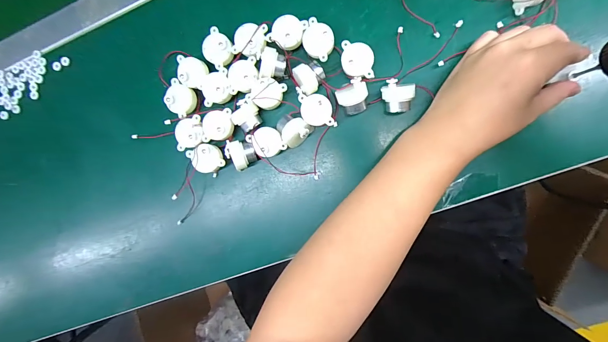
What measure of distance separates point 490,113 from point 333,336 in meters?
0.233

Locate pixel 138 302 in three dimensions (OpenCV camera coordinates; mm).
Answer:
(-212, 168, 383)

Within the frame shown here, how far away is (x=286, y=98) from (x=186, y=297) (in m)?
0.847

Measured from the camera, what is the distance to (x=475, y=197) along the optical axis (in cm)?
31.5

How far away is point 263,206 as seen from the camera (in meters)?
0.355

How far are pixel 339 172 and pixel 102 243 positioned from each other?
0.310 m

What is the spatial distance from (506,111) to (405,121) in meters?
0.095

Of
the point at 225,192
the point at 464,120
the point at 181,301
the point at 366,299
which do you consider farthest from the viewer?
the point at 181,301

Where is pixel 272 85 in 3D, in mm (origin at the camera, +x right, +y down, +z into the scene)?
(-33, -90, 315)

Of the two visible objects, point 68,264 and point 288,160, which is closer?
point 288,160

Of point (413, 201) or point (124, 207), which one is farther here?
point (124, 207)

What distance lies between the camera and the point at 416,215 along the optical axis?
0.269 metres

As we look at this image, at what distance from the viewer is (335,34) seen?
12.94 inches

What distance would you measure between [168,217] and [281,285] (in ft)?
0.551

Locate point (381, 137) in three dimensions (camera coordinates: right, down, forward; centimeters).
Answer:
(8.6, -3.7, 33.0)

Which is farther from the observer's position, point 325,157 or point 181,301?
point 181,301

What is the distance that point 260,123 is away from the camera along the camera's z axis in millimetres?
331

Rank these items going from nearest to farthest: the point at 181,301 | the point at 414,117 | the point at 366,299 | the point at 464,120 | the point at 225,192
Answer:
the point at 464,120, the point at 366,299, the point at 414,117, the point at 225,192, the point at 181,301

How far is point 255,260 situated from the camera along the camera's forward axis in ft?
1.207

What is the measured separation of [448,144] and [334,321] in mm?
184

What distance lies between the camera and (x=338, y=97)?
314mm

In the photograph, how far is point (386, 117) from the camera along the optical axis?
1.065 feet

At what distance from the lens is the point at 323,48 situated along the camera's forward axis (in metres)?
0.308
